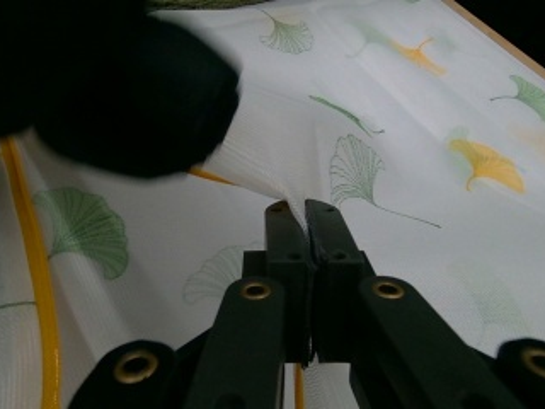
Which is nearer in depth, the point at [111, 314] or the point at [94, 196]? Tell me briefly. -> I'd say the point at [111, 314].
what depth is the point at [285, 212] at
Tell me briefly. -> Its depth is about 11.0 cm.
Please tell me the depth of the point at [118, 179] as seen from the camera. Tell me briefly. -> About 18.5 cm from the camera.
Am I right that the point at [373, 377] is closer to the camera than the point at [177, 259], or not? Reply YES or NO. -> YES.
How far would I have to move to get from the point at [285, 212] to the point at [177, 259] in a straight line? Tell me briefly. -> Somewhere around 8.0 cm.
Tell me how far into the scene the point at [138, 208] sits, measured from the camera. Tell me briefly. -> Roughly 17.9 cm from the viewpoint.
